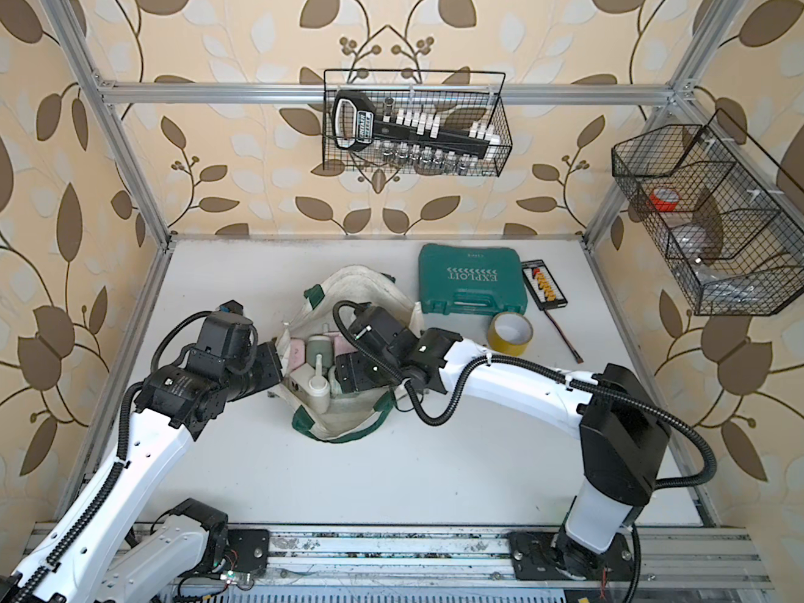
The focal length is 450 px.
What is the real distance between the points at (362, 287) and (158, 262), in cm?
65.8
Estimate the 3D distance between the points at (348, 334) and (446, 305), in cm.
43.2
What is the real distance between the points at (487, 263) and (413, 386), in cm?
59.1
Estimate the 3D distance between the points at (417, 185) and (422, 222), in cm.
12.9
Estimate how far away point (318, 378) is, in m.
0.846
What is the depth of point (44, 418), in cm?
80.4
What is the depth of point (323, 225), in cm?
122.6
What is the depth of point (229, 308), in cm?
69.5
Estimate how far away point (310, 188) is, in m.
1.127
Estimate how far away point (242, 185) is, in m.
1.130
